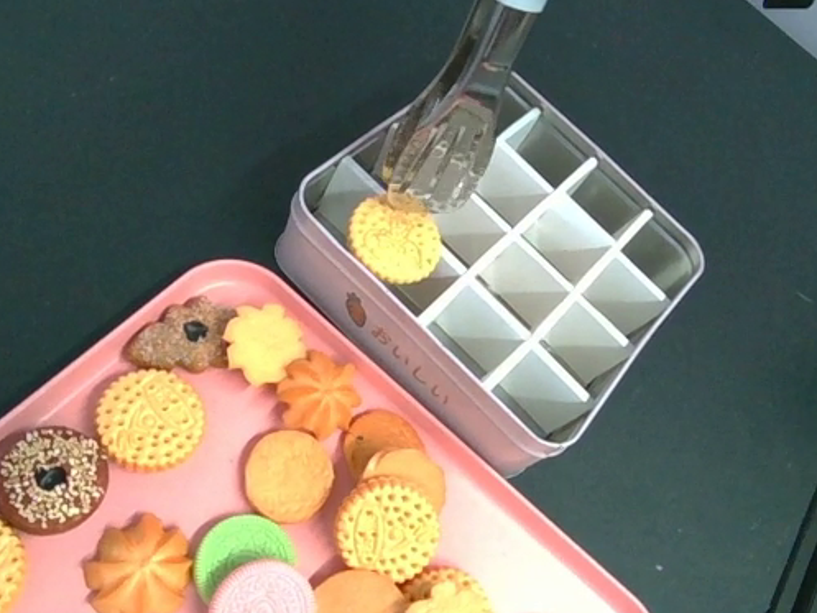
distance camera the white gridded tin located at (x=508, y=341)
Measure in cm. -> 36 cm.
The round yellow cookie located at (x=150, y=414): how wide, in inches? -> That'd be about 2 in.
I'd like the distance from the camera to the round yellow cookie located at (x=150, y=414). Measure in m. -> Somewhere near 0.32 m.
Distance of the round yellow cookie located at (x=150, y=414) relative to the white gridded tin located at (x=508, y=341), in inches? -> About 7 in.
